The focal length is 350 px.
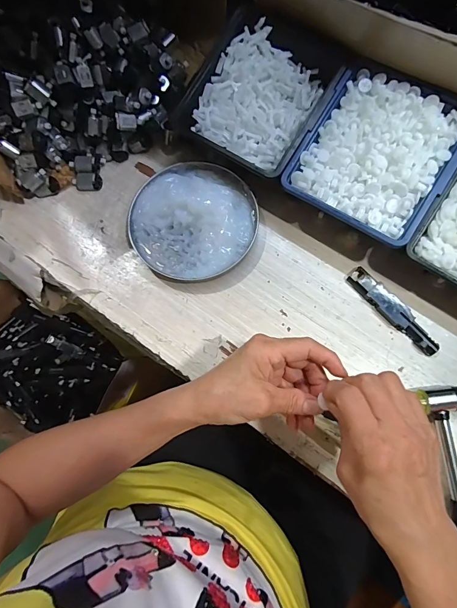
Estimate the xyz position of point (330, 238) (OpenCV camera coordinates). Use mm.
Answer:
(120, -77, 400)

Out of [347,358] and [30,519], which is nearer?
[30,519]

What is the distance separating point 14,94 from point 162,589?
47.8 cm

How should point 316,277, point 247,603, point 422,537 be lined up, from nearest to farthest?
point 422,537 < point 247,603 < point 316,277

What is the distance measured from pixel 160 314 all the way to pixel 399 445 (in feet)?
0.878

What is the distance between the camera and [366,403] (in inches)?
8.96

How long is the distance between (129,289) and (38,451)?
17.7cm

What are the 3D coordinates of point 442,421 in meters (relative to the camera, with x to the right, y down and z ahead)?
(0.210, 0.115, 0.329)

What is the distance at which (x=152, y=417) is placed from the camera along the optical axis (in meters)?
0.274

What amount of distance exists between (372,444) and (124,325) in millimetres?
280

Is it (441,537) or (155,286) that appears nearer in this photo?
(441,537)

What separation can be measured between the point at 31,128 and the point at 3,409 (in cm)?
57.3

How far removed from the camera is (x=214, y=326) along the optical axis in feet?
1.258

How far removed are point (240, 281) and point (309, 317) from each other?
86 millimetres

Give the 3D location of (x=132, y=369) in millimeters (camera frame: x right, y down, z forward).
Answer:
(-178, 123, 663)

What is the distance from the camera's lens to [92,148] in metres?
0.428

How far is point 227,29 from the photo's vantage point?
15.50 inches

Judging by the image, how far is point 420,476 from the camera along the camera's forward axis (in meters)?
0.209

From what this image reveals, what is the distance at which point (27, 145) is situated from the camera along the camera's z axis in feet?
1.331

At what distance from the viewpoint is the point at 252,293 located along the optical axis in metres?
0.389

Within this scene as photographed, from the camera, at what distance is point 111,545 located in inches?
9.22

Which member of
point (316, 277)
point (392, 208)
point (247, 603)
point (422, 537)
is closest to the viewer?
point (422, 537)

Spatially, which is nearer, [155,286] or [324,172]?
[324,172]
